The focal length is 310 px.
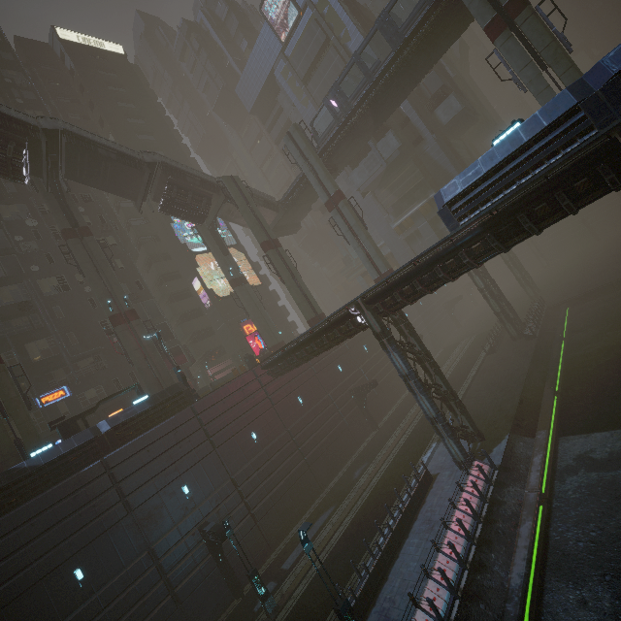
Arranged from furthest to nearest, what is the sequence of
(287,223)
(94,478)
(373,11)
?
(373,11) → (287,223) → (94,478)

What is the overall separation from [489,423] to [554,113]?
18637 millimetres

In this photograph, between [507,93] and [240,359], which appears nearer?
[240,359]

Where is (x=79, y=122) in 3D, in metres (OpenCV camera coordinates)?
(-32.30, -26.21, 43.34)

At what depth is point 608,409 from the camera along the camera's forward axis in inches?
708

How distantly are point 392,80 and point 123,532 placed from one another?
123 feet

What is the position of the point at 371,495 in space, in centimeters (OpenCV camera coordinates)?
(424, 1294, 2173)

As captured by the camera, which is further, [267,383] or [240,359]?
[240,359]

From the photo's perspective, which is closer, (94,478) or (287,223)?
(94,478)

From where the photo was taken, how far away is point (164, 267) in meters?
41.3

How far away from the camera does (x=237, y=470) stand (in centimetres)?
2342

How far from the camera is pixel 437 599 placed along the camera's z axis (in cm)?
1181

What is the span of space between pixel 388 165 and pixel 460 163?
854cm

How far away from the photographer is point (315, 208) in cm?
5247

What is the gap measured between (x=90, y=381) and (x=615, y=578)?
36661 millimetres

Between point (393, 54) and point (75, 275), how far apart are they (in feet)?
119

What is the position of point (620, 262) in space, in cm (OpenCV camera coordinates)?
(3704, -574, 3709)

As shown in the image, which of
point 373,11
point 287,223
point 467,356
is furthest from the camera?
point 373,11

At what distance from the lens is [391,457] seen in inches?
987

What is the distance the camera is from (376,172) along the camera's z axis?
3772cm

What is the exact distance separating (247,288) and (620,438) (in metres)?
32.3

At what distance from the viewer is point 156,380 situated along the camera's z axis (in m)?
26.5

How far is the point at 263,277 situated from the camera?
50.8 metres
